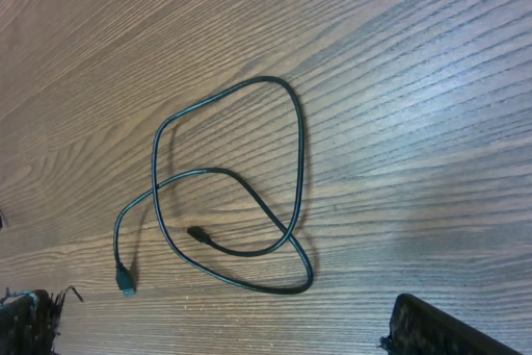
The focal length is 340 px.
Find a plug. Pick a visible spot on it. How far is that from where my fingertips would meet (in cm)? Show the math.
Where the fingertips would meet: pixel (228, 309), depth ≈ 9.5 cm
Plug: pixel (124, 277), depth ≈ 37.6 cm
Forward = object depth - fingertip depth = 37.6 - 9.5 = 28.1 cm
Right of the fingertips ≈ -11.7 cm
Down from the fingertips ≈ 6.8 cm
Total distance = √(forward² + right² + down²) = √(28.1² + (-11.7)² + 6.8²) = 31.2 cm
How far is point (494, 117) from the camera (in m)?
0.216
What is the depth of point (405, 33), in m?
0.239
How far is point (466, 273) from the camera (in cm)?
22.9
